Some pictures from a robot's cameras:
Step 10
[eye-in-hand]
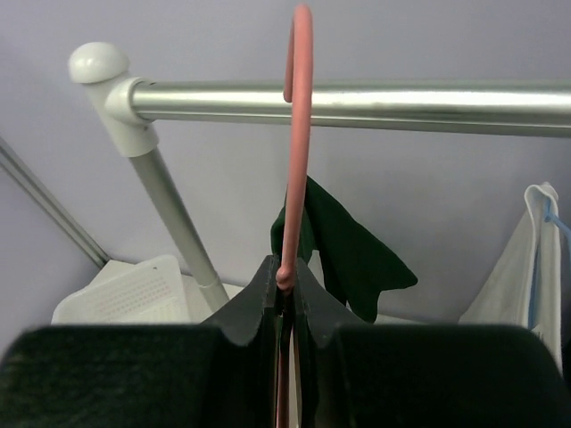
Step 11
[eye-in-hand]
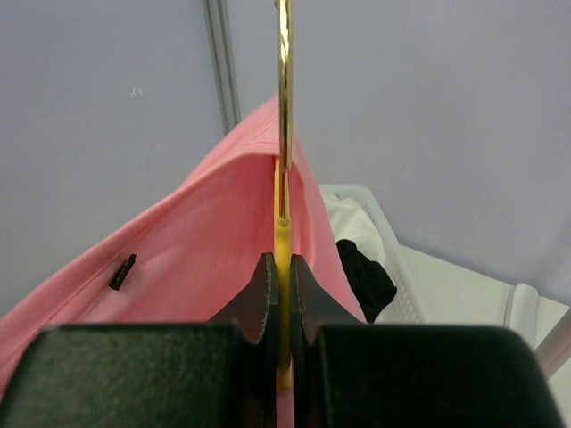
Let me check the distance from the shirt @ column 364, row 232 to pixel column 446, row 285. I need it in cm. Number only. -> 17
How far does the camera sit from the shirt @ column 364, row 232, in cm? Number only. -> 52
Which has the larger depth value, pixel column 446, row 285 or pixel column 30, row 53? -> pixel column 446, row 285
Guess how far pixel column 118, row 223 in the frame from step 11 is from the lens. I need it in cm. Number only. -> 62
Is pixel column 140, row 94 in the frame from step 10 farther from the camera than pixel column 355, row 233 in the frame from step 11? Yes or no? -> No.
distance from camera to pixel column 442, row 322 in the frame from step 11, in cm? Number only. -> 50
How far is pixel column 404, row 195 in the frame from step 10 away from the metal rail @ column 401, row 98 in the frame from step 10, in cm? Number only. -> 32
